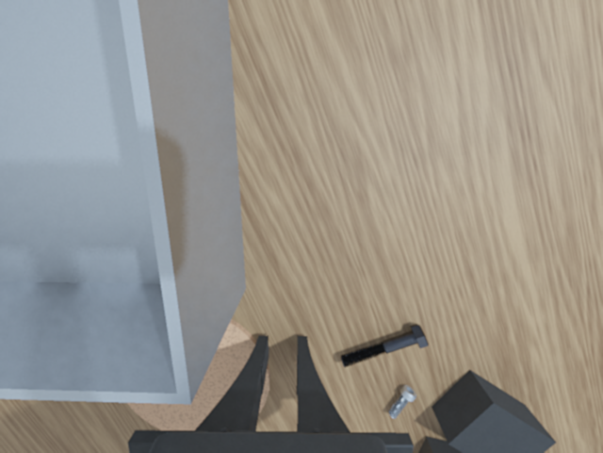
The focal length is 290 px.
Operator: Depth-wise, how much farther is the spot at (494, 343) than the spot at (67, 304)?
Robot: 28 millimetres farther.
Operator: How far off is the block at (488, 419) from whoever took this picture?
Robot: 163 millimetres, roughly.
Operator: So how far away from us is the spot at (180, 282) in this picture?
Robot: 88 millimetres or so.
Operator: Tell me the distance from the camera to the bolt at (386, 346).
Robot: 171 millimetres, roughly.
